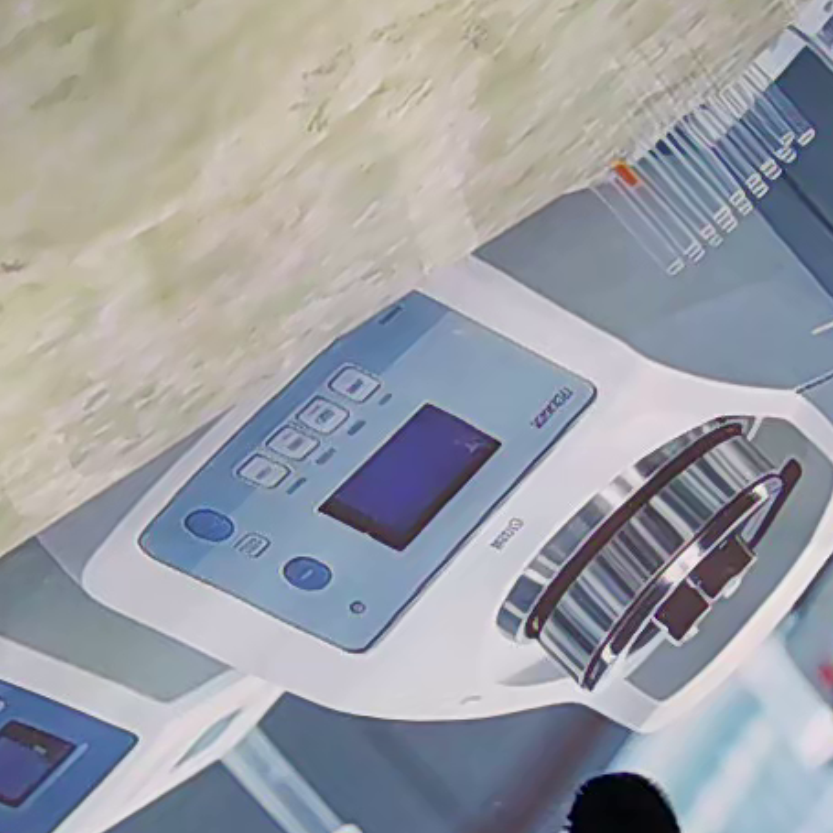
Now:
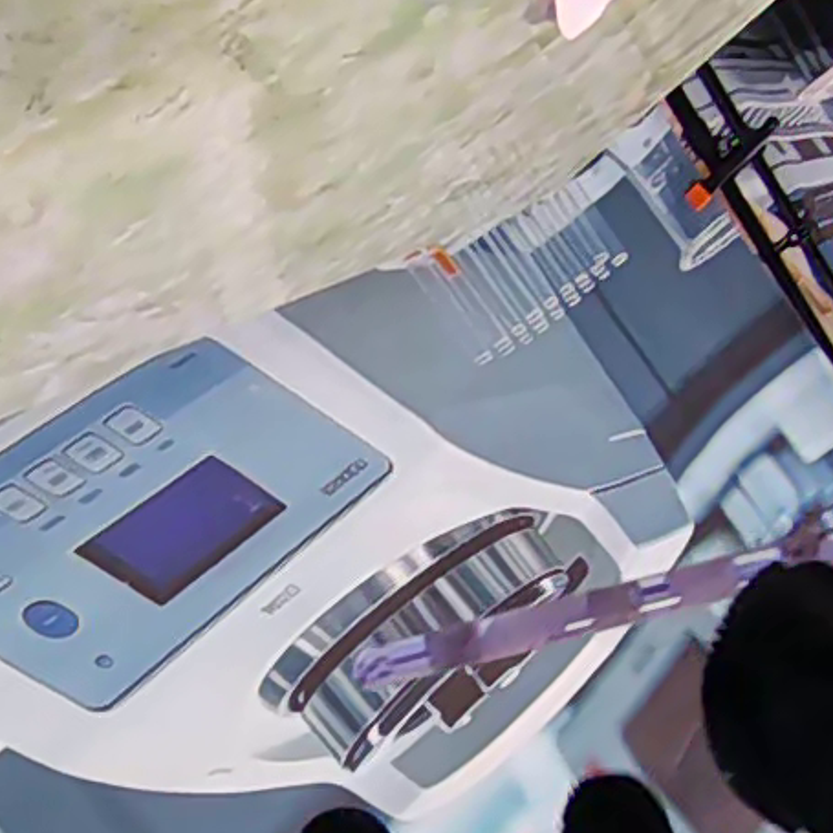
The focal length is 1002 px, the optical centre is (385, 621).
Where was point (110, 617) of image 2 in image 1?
[358, 566]
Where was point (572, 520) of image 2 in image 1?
[780, 422]
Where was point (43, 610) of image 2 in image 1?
[299, 566]
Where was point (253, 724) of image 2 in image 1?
[495, 652]
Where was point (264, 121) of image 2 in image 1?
[487, 87]
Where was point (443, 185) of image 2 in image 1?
[632, 102]
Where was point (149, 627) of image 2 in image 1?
[392, 571]
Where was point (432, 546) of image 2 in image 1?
[644, 465]
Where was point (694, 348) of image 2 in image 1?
out of view
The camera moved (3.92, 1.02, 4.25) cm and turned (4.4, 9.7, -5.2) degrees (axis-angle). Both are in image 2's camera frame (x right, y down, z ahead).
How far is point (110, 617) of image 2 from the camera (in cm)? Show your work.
Match in image 1: (358, 566)
Lens distortion: small
With the camera's turn undone = (358, 566) rotated by (-4.4, -9.7, 5.2) degrees = (188, 633)
Shift in x = 188 - 110 = 78 px
Pixels from centre = 188 - 385 = -197 px
Depth = (focal length * move right - pixels from centre * move ahead) / shift = (1002 * 3.92 - (-197) * 4.25) / 78 = (3927.84 - (-837.25)) / 78 = 4765.09 / 78 = 61.1 cm
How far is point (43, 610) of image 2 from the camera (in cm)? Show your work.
Match in image 1: (299, 566)
Lens distortion: small
With the camera's turn undone = (299, 566) rotated by (-4.4, -9.7, 5.2) degrees = (126, 627)
Shift in x = 126 - 43 = 83 px
Pixels from centre = 126 - 385 = -259 px
Depth = (focal length * move right - pixels from centre * move ahead) / shift = (1002 * 3.92 - (-259) * 4.25) / 83 = (3927.84 - (-1100.75)) / 83 = 5028.59 / 83 = 60.6 cm
